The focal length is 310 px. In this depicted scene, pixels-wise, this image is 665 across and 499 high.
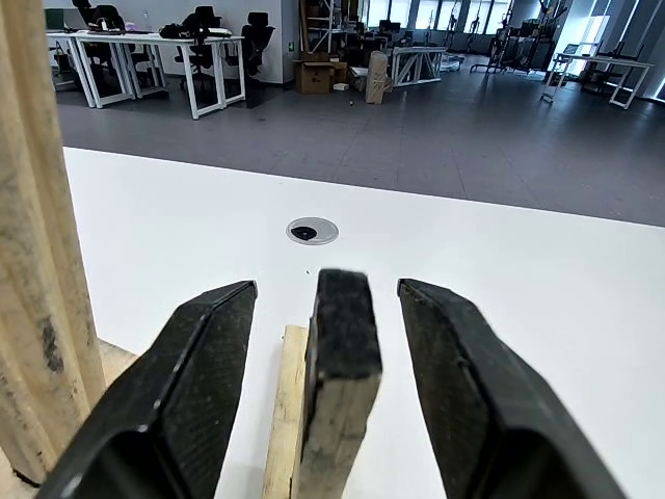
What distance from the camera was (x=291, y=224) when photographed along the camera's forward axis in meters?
0.35

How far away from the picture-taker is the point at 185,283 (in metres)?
0.27

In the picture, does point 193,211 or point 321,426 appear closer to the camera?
point 321,426

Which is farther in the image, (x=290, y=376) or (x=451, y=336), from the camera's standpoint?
(x=290, y=376)

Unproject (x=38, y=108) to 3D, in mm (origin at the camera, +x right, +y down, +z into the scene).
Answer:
(-69, -39, 74)

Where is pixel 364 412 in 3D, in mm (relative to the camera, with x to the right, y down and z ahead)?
(8, 30, 67)

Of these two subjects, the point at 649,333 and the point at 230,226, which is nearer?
the point at 649,333

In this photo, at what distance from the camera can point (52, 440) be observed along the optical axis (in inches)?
4.76

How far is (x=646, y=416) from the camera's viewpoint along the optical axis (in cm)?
19.5

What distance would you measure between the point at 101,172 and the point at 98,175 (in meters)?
0.01

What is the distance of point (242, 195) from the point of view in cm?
40.2

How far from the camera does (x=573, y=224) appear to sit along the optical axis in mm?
382

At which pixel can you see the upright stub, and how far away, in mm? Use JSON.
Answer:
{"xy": [338, 364], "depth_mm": 63}

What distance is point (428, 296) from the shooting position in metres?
0.08

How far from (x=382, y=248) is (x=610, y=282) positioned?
0.22m

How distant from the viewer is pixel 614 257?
1.086ft

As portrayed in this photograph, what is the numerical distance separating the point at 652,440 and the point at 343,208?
322 millimetres

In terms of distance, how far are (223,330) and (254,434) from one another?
12.4 centimetres
